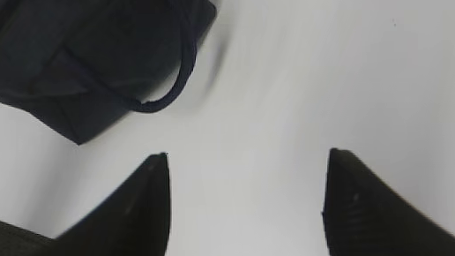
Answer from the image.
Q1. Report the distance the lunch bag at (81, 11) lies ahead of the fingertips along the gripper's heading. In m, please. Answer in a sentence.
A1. Depth-wise, along the approach, the lunch bag at (81, 11) lies in front of the fingers by 0.265 m.

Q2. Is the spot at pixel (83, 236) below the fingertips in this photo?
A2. Yes.

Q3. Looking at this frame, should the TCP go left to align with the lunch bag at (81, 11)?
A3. Yes.

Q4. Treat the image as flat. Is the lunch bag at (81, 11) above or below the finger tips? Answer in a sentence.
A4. In the image, the lunch bag at (81, 11) is above the finger tips.

